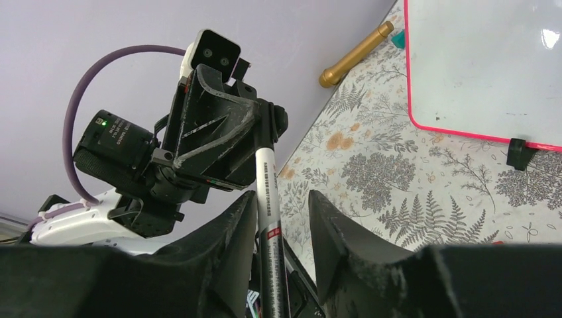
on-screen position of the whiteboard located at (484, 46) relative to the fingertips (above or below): above
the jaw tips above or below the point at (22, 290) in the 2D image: above
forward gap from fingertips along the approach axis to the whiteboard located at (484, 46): 22.5 centimeters
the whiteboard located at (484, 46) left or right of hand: right
